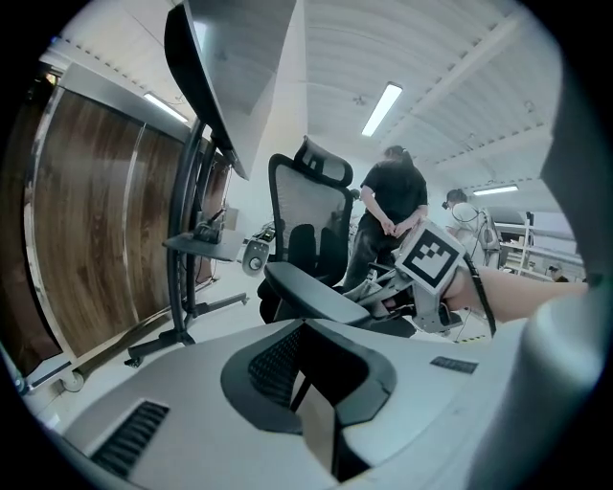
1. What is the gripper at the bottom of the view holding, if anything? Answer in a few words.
nothing that can be seen
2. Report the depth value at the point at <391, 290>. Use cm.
Close to 18.0 centimetres.
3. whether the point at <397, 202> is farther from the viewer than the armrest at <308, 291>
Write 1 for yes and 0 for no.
1
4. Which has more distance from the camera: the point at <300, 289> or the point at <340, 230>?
The more distant is the point at <340, 230>.
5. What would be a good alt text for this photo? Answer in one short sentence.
A fisheye view past a gripper shows a mesh-backed office chair and a person in black standing in a bright room.
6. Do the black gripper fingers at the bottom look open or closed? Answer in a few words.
closed, or nearly so
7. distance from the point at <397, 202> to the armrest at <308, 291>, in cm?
It's about 96.0 centimetres.
